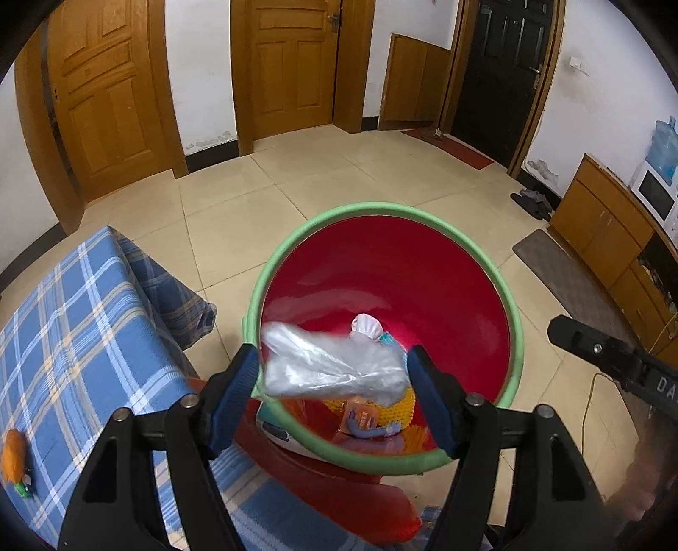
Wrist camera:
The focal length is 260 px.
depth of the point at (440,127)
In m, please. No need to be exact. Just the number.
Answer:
2.1
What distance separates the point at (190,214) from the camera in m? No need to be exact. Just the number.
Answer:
1.1
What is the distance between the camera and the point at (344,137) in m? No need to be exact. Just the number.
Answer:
1.8
